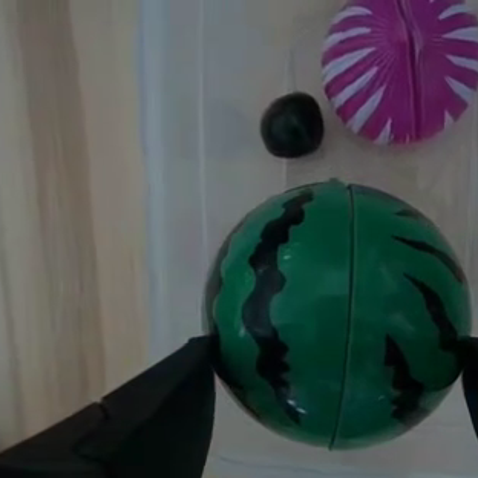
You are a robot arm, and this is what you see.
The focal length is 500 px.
Q: Jaw opening for the toy watermelon at pixel (x=337, y=314)?
1. 7 centimetres
2. 5 centimetres
A: 2
